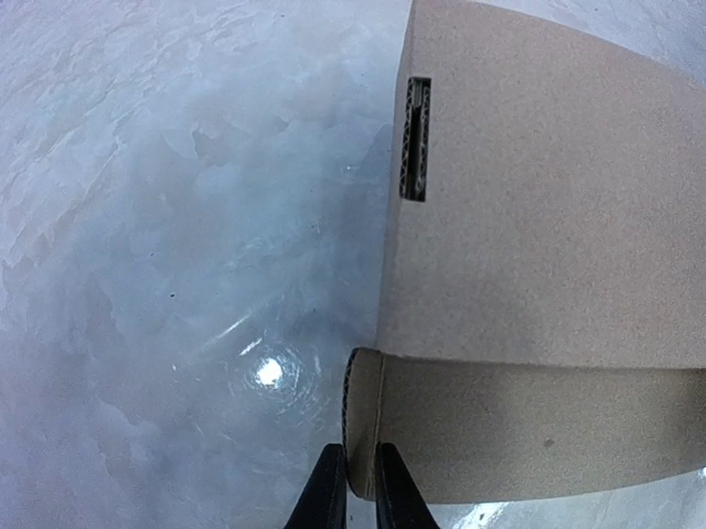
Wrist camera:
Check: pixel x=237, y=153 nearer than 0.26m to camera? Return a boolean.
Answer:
true
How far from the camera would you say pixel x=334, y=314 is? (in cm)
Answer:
12
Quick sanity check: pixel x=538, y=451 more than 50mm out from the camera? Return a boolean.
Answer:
true
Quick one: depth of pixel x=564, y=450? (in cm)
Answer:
11
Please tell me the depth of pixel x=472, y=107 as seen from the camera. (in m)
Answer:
0.09
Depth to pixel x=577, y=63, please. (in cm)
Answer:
9
